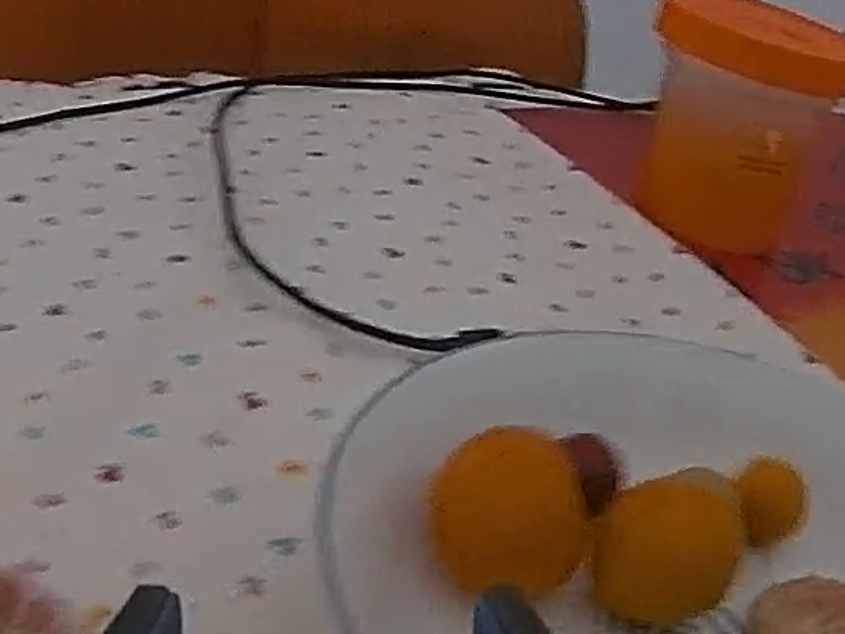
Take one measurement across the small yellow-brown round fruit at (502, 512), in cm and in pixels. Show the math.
True size: about 3.9 cm
Endpoints: (429, 512), (585, 512)
Size in pixels = 585 - 429 = 156 px
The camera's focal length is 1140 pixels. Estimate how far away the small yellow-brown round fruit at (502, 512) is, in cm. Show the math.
Distance = focal length * true size / size in pixels = 1140 * 3.9 / 156 = 28.5 cm
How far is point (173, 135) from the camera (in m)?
0.519
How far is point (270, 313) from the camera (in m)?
0.392
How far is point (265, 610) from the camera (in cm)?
27.4
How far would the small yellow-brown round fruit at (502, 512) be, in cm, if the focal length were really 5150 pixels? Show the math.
Distance = focal length * true size / size in pixels = 5150 * 3.9 / 156 = 128.8 cm
